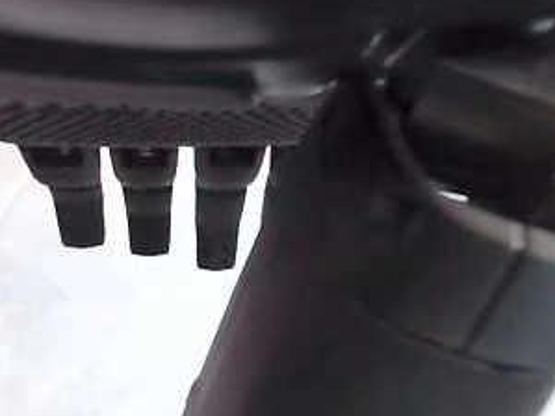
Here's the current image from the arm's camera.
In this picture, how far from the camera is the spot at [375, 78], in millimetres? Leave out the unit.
58
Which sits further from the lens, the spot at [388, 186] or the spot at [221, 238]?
spot at [221, 238]
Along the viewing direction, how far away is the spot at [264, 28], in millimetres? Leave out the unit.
51
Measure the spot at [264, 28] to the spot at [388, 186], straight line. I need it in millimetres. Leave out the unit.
18
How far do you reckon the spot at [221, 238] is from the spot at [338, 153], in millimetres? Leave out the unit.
108
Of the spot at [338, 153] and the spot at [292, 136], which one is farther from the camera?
spot at [292, 136]
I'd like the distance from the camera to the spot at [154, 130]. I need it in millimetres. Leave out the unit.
81
